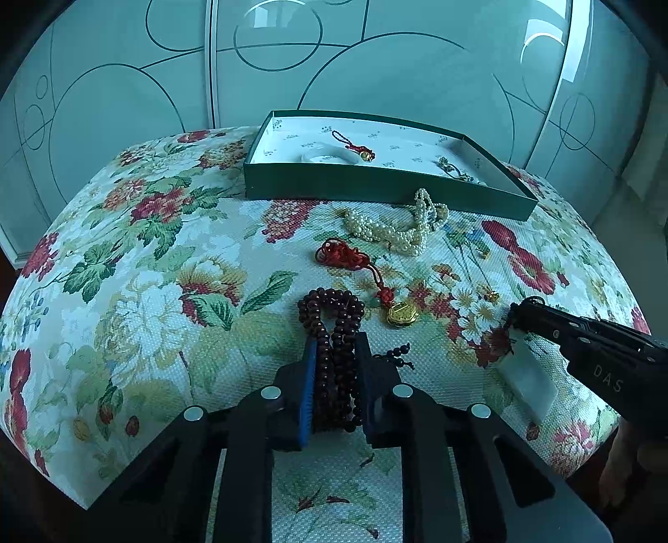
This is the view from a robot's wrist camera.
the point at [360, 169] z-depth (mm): 197
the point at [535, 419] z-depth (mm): 104
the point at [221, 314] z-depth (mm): 138
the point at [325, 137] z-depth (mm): 332
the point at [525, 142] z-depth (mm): 423
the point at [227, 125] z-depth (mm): 388
